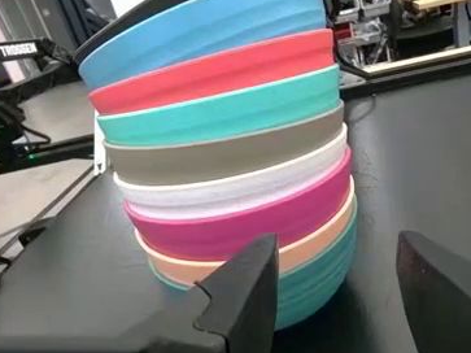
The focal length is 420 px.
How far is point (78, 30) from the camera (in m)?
0.677
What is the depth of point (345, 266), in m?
0.274
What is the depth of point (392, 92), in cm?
68.8
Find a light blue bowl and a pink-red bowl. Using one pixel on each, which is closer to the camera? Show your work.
Light blue bowl: pixel (264, 8), depth: about 18.8 cm
Pink-red bowl: pixel (206, 239), depth: about 21.3 cm
Depths: 18.8 < 21.3
Closer: light blue bowl
